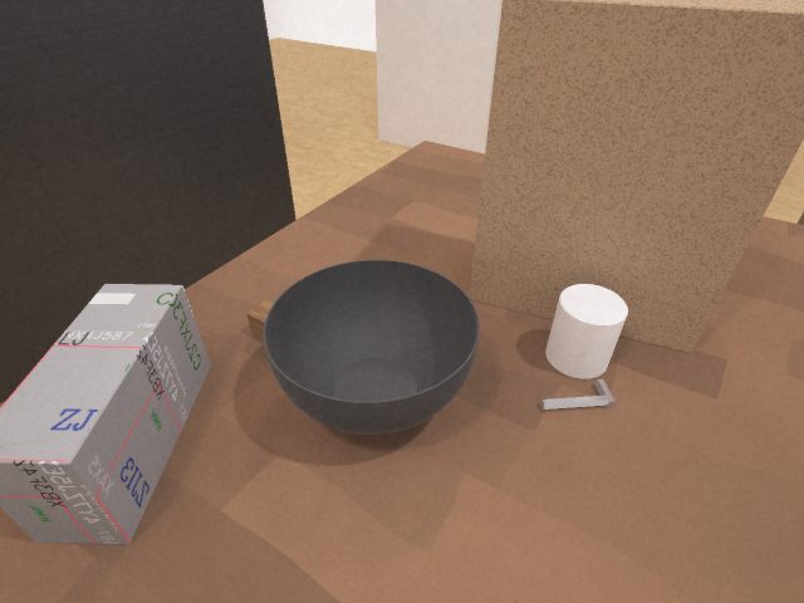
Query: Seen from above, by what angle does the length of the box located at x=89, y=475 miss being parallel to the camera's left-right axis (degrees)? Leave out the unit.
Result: 89
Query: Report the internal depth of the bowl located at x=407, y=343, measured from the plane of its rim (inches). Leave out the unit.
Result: 2.5
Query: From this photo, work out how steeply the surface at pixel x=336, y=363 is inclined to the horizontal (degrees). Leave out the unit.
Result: 35
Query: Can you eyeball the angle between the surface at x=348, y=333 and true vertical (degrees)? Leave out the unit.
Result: 46
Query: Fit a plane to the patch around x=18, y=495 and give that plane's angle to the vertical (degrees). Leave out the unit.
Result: 0
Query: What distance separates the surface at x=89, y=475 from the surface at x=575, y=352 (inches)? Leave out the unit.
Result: 11.4
